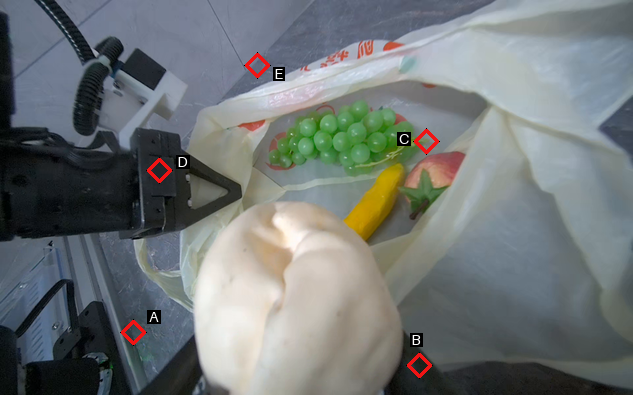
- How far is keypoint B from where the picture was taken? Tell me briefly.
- 64 millimeters.
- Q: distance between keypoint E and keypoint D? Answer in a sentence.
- It comes to 381 millimeters.
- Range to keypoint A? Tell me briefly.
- 268 millimeters.
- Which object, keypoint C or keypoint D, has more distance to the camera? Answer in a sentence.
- I'd go with keypoint C.
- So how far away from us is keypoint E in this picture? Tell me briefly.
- Looks like 454 millimeters.
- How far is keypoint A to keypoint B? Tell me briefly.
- Best guess: 332 millimeters.
